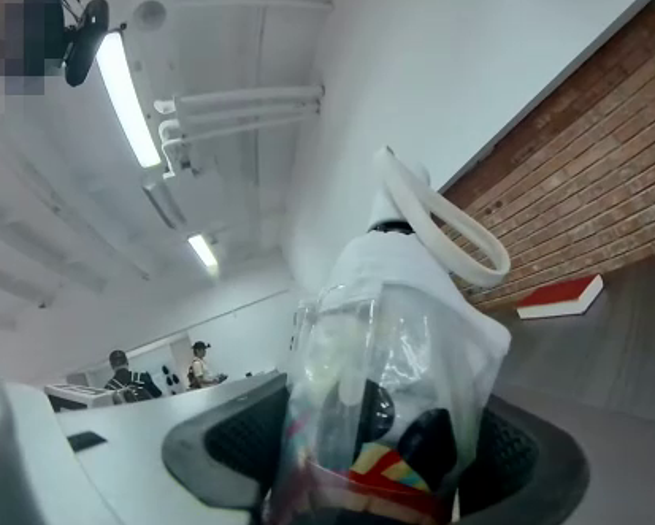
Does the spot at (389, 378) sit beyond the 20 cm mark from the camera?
no
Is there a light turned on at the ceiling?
Yes, it's on.
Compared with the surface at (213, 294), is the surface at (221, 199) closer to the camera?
yes
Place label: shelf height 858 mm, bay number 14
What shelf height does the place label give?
858 mm
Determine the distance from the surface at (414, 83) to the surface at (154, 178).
approx. 237 cm
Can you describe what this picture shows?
A tilted view of an indoor room shows a clear plastic bag with colourful items in it held near the camera, a red-covered book on a grey surface, and two people in the background.
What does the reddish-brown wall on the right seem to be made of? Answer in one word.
Brick
